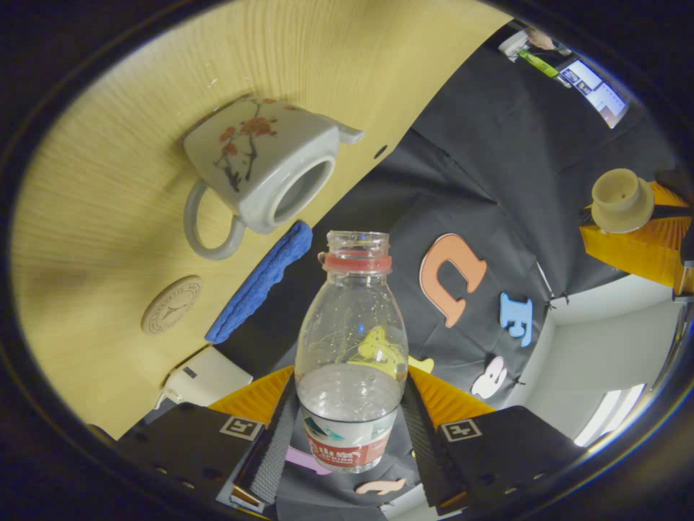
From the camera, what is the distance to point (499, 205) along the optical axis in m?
0.920

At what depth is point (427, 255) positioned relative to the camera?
0.791m

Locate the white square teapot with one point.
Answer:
(266,174)

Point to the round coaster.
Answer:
[171, 306]

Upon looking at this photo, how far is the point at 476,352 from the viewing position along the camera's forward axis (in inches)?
31.38

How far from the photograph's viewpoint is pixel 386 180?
81.9 centimetres

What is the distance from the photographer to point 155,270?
172mm

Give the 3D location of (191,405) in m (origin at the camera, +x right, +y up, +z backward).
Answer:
(-0.070, -0.072, -0.065)

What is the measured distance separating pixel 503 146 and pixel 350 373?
2.940 feet

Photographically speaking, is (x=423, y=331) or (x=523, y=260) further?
(x=523, y=260)

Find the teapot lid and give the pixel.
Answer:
[620,200]

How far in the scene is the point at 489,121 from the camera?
0.544 m

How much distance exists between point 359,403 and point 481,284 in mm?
962

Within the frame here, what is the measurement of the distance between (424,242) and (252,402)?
0.798 meters

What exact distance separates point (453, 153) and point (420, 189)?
0.248 metres

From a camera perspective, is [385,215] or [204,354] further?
[385,215]

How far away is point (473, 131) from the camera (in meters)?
0.612

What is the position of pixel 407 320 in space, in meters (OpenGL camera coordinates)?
(0.201, -0.228, -0.729)

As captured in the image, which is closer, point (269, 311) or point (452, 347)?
point (269, 311)

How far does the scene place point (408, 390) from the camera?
107mm
